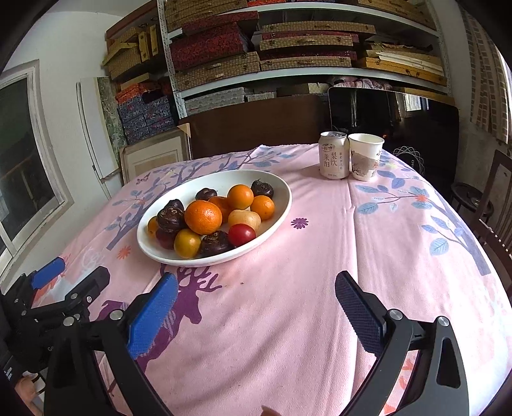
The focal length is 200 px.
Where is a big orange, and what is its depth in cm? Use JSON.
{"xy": [203, 215], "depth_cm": 22.9}
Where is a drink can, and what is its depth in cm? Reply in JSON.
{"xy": [333, 143], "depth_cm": 33.5}
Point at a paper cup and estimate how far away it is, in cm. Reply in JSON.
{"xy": [365, 146], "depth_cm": 30.3}
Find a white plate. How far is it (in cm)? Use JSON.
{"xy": [221, 181], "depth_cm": 41.1}
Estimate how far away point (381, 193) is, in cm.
29.8
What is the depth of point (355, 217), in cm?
26.9
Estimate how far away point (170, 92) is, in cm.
109.9
